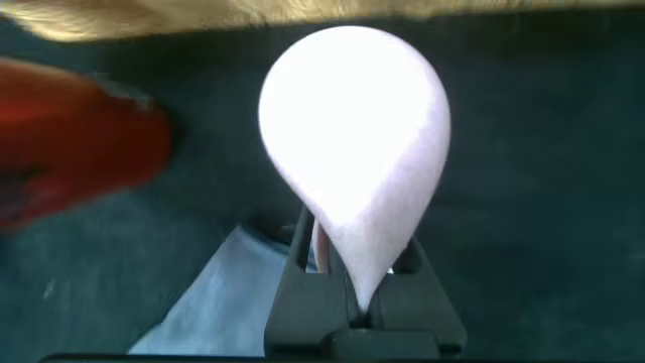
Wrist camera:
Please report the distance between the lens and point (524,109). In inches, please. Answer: Approximately 7.1 in.
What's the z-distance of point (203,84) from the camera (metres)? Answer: About 0.178 m.
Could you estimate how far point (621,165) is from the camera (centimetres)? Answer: Point (621,165) sits about 18.3 cm away.
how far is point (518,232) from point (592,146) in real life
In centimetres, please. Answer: The distance is about 6.2 cm.
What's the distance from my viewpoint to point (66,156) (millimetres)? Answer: About 110 mm from the camera.
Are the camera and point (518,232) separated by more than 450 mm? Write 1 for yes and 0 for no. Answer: 0
